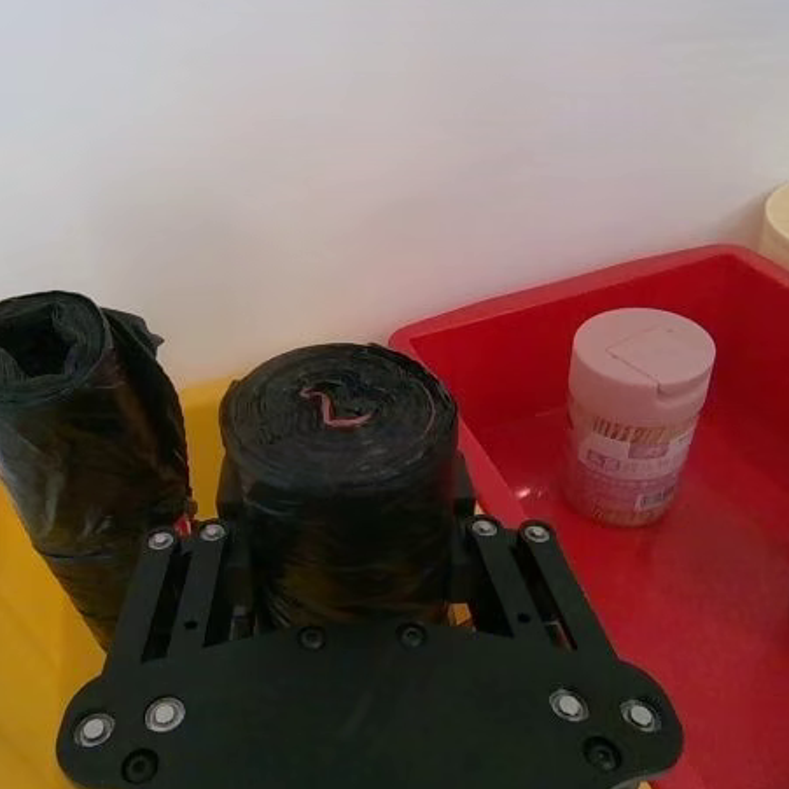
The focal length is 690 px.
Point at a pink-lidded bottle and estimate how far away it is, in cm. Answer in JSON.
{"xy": [642, 363], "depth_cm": 25.9}
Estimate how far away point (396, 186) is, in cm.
29.3
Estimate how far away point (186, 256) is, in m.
0.278
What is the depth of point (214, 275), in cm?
28.7
